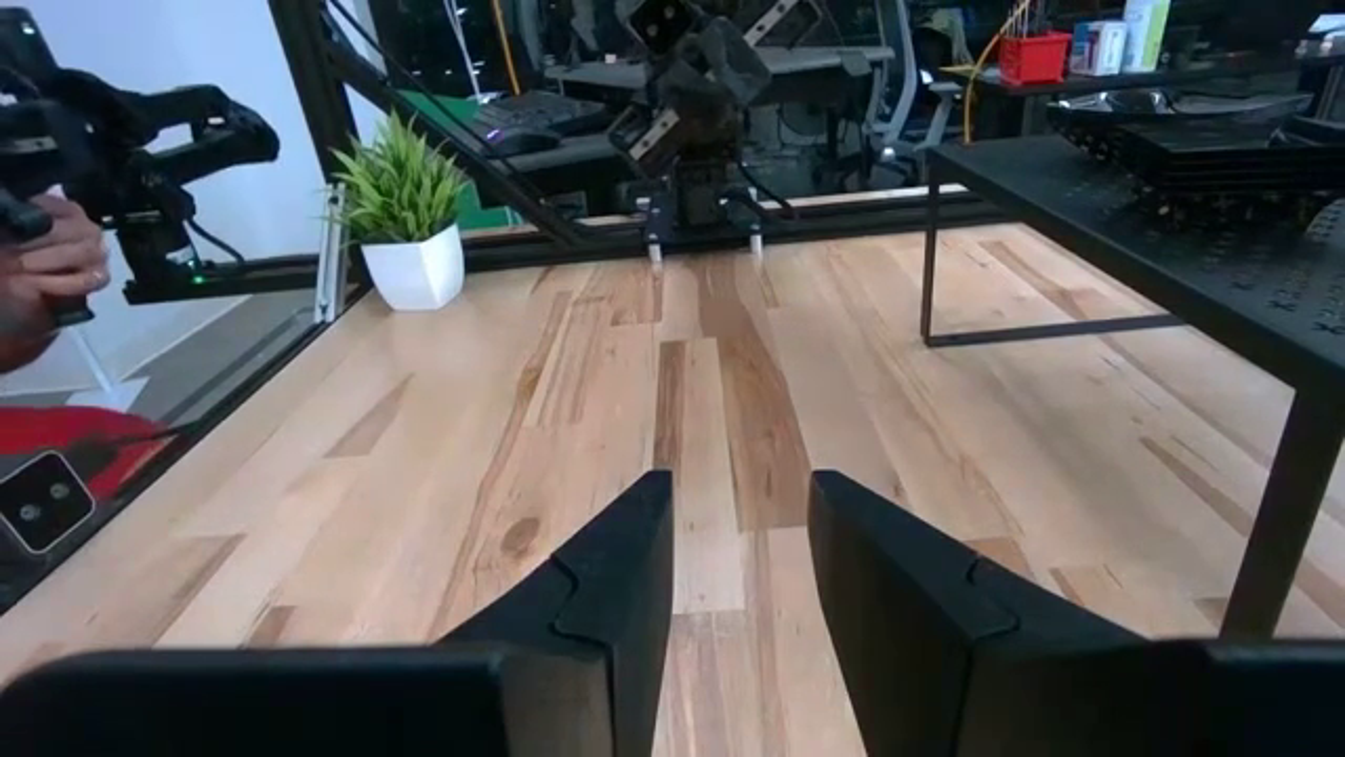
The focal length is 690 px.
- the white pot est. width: 0.083 m
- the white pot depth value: 0.616 m
